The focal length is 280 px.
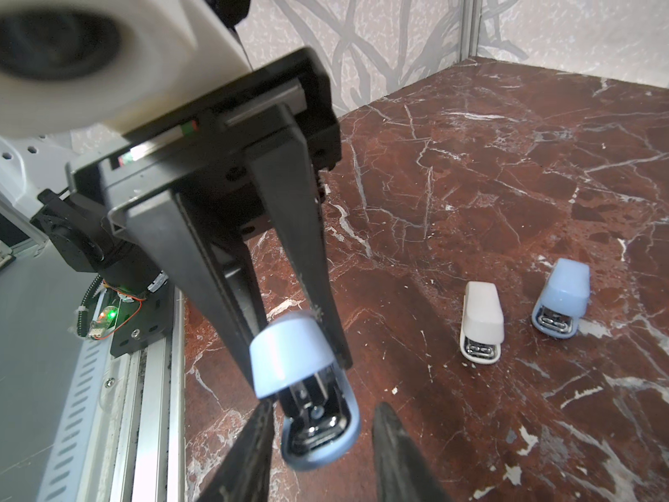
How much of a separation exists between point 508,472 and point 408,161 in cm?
36.8

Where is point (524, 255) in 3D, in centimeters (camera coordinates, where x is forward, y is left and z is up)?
(28.9, -18.6, -0.4)

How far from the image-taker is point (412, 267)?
0.308 meters

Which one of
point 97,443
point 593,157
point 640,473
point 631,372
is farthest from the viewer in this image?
point 593,157

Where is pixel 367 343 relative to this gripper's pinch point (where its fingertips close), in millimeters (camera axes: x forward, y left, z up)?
(168, -36, -29)

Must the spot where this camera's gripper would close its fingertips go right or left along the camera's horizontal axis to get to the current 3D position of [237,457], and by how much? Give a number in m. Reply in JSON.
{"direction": "left", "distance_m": 0.017}

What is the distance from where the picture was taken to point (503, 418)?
204 mm

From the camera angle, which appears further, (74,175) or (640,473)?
(640,473)

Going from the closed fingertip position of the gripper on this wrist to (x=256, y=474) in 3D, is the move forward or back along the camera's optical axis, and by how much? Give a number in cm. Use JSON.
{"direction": "back", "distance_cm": 2.5}

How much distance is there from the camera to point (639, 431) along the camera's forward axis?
18.6 centimetres

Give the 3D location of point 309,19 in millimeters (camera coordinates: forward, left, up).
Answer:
(559, 52, 428)

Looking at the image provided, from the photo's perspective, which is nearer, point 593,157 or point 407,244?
point 407,244

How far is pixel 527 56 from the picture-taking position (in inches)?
23.79

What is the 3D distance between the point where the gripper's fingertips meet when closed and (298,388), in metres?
0.015

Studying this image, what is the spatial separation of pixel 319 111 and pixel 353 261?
0.750 feet

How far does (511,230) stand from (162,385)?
394mm

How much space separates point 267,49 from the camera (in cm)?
56.0

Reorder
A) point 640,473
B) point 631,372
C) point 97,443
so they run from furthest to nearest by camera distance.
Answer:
point 97,443 > point 631,372 > point 640,473

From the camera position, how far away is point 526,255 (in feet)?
0.943

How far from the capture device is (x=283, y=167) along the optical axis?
92 millimetres

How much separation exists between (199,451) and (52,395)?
0.688ft

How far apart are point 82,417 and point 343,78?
69.8cm

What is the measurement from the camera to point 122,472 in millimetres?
229

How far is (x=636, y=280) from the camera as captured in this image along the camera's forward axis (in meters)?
0.250

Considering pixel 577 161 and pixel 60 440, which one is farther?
pixel 577 161

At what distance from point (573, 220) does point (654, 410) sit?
0.172 m

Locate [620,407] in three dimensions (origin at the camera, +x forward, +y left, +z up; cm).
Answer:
(19.5, -18.7, -9.6)
